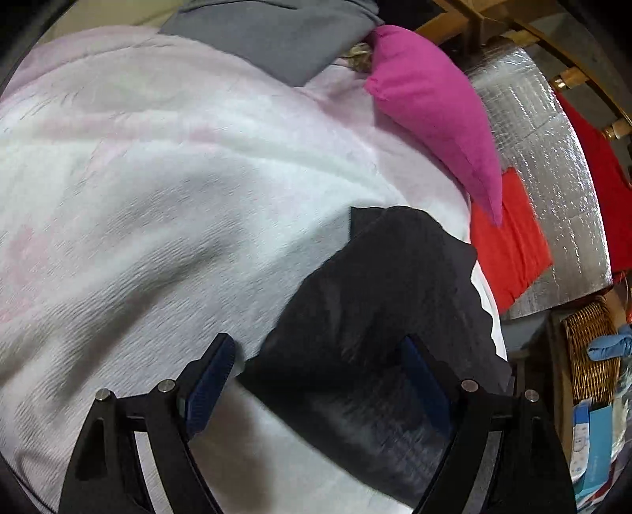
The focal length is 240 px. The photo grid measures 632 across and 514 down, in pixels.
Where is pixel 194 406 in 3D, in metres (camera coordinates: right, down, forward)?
(-0.040, 0.045, 0.065)

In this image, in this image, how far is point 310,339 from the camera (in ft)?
0.387

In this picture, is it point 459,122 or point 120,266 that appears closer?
point 120,266

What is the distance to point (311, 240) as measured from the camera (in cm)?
18.1

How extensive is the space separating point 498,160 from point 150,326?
552mm

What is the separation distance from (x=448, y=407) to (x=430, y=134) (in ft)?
1.159

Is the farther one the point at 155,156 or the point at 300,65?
the point at 300,65

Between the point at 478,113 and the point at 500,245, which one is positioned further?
the point at 500,245

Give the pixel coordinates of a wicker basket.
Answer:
[588,348]

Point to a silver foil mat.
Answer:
(553, 157)

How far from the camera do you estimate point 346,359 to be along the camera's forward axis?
0.115 meters

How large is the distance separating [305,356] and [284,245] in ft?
0.261

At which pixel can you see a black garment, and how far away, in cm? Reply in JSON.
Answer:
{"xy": [379, 308], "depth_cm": 13.5}

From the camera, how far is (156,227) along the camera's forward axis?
0.360 ft

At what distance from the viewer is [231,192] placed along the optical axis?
5.86 inches

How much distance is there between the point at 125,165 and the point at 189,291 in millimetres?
93

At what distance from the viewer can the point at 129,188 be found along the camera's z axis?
104 mm

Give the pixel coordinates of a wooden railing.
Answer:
(572, 75)

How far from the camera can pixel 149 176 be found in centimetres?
11.5

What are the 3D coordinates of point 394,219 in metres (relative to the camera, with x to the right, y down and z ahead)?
(0.061, -0.040, 0.179)

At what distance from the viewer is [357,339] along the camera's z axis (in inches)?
4.79

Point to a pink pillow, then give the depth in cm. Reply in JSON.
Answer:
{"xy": [430, 106], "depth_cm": 23.9}

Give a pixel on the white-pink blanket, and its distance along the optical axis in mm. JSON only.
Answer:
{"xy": [157, 197], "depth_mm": 115}
